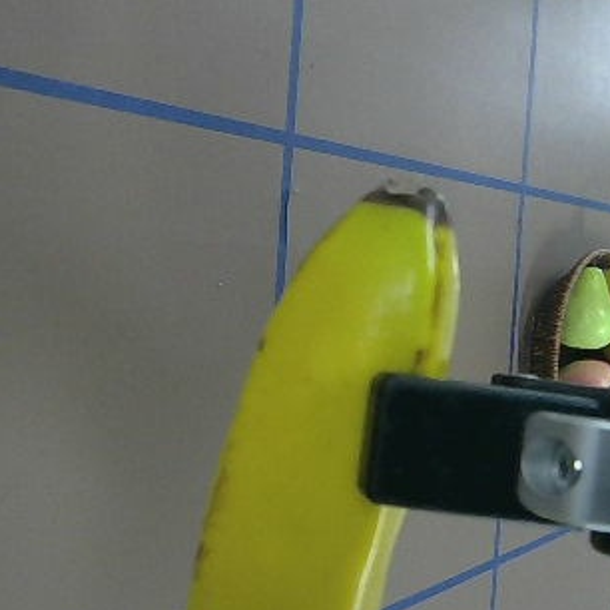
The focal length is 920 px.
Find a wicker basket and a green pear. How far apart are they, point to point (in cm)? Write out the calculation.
Wicker basket: pixel (549, 353), depth: about 98.5 cm
Green pear: pixel (593, 323), depth: about 97.9 cm
Gap in the image plane: about 5.5 cm
Depth gap = 98.5 - 97.9 = 0.6 cm
Distance = sqrt(gap in the image plane^2 + depth gap^2) = sqrt(5.5^2 + 0.6^2) = 5.5 cm
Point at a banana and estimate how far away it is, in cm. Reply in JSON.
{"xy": [296, 545], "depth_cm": 16.0}
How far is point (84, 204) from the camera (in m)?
0.54
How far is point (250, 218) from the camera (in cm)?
65.0
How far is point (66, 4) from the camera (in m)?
0.52
